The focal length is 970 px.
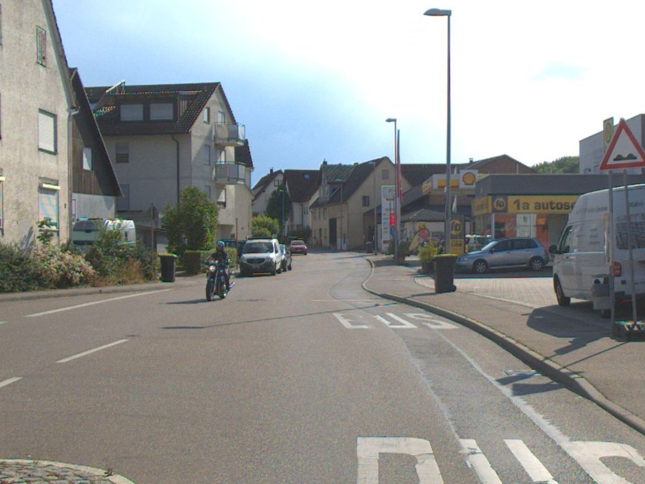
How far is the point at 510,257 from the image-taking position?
43.4 m

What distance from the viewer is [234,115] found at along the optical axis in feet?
246

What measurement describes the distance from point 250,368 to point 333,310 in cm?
1060

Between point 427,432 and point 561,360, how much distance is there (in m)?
4.60

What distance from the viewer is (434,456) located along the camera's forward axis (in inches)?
281

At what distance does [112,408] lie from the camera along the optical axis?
9.31 metres

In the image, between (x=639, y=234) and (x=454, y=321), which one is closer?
(x=639, y=234)

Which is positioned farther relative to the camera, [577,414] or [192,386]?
[192,386]

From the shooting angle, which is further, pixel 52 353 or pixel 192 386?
pixel 52 353

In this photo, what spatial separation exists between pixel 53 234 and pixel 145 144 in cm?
3366

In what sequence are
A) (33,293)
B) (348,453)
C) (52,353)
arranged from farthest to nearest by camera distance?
(33,293), (52,353), (348,453)

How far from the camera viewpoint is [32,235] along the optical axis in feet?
114

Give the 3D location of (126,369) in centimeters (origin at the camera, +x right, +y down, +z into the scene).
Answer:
(-244, 151, 1229)

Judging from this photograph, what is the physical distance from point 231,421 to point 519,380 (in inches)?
159

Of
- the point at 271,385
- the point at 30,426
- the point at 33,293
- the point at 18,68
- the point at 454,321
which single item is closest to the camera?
the point at 30,426

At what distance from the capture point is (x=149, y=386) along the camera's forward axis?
35.4ft

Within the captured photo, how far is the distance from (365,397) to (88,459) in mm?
3450

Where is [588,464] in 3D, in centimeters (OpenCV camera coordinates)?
(191, 152, 684)

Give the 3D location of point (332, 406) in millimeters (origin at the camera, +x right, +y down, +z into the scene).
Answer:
(103, 1511, 9369)

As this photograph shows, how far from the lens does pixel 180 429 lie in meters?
8.26

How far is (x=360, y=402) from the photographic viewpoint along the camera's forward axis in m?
9.62

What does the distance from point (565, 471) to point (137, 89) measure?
69557 millimetres

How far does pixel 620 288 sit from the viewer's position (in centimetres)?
1812
